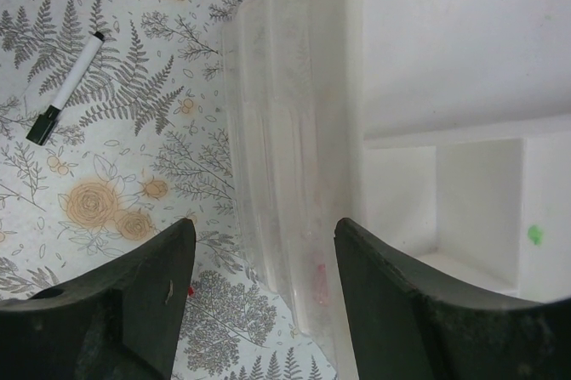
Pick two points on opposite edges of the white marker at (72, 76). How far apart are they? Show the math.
Real size ≈ 10.4 cm
Opposite edges: (34, 142), (99, 32)
Apparent size = √((99 − 34)² + (142 − 32)²) = 128 px
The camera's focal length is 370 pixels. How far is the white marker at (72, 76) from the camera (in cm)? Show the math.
Depth = focal length × real size ÷ apparent size = 370 × 10.4 ÷ 128 = 30.1 cm
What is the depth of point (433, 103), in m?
0.175
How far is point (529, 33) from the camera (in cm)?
18.6
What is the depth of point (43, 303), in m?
0.064
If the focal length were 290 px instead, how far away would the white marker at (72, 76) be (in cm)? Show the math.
Depth = focal length × real size ÷ apparent size = 290 × 10.4 ÷ 128 = 23.6 cm
